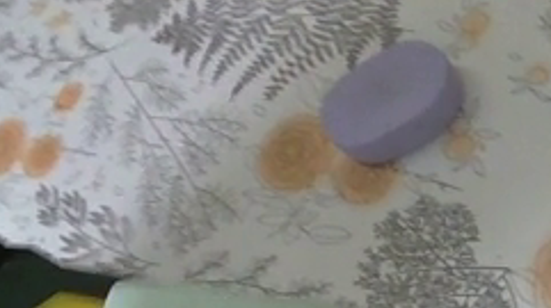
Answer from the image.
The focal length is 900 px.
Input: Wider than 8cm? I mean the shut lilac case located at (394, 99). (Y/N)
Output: N
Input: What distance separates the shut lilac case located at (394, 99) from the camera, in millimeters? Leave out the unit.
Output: 371
